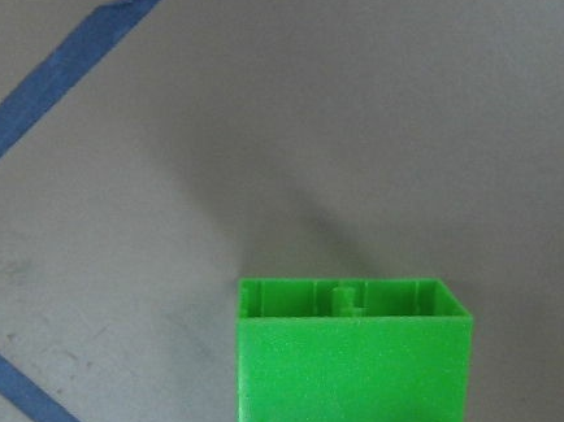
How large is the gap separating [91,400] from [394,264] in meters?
0.105

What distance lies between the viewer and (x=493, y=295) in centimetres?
18.9

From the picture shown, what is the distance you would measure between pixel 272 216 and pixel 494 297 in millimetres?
76

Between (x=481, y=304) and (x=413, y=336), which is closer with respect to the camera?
(x=413, y=336)

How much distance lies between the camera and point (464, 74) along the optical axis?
0.174 meters

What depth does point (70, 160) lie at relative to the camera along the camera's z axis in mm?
174

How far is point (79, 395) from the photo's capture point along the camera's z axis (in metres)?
0.190

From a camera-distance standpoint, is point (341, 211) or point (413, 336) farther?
point (341, 211)

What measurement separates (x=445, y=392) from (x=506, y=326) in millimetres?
45

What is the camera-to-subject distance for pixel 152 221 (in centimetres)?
17.9

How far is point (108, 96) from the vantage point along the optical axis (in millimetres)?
171

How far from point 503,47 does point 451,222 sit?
0.053m

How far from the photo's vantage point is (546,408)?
199 millimetres

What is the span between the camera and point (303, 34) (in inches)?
6.67

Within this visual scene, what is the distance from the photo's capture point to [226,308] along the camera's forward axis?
0.611 ft

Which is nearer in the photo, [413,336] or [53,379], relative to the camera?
[413,336]

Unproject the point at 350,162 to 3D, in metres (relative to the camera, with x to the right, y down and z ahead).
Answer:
(0.020, -0.014, 0.178)

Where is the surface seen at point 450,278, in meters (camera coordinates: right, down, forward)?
(0.053, 0.021, 0.187)

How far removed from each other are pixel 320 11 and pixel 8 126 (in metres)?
0.092

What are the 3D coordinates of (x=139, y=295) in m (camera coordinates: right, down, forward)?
(-0.043, 0.026, 0.184)

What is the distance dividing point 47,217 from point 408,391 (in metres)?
0.113
